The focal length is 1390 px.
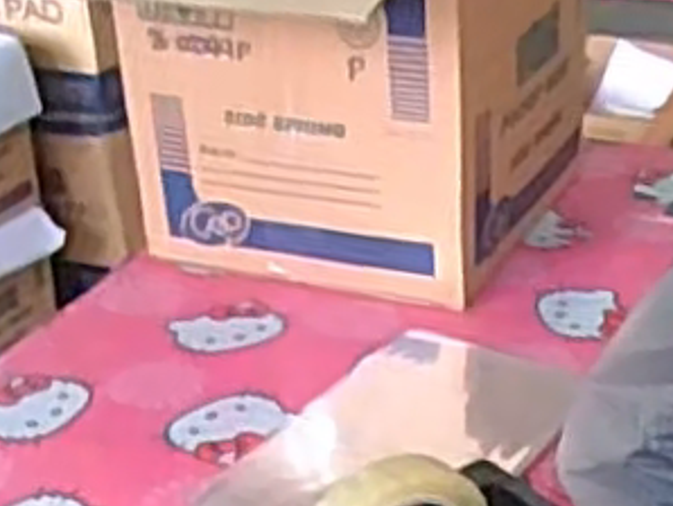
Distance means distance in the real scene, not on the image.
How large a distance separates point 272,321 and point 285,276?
56 mm

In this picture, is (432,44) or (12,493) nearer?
(12,493)

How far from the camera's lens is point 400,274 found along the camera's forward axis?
1098 mm

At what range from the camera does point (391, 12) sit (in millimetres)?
1007

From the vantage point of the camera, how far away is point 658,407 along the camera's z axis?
0.681m

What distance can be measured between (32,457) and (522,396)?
1.298 ft

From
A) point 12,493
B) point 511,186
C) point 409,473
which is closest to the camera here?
point 409,473

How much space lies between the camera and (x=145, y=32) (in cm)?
112.5

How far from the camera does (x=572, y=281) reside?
1.128 meters

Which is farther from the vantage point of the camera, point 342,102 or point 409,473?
point 342,102

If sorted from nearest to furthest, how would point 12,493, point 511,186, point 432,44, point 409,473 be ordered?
point 409,473, point 12,493, point 432,44, point 511,186

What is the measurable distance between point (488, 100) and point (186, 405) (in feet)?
1.060

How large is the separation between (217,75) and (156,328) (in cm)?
20.3

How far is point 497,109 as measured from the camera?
1.083 metres

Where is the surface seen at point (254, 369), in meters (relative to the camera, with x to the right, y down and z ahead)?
(-0.061, 0.087, 1.039)

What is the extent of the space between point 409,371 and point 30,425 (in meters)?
0.273

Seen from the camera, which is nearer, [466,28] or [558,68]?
[466,28]

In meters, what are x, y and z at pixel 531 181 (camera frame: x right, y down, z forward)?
(0.170, -0.062, 1.206)

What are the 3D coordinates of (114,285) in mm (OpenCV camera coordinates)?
(-185, 28, 1188)

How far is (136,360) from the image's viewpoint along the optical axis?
1.062 metres

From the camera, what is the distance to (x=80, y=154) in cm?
280.0

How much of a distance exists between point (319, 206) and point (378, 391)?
175 mm

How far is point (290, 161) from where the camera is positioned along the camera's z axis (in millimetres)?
1107
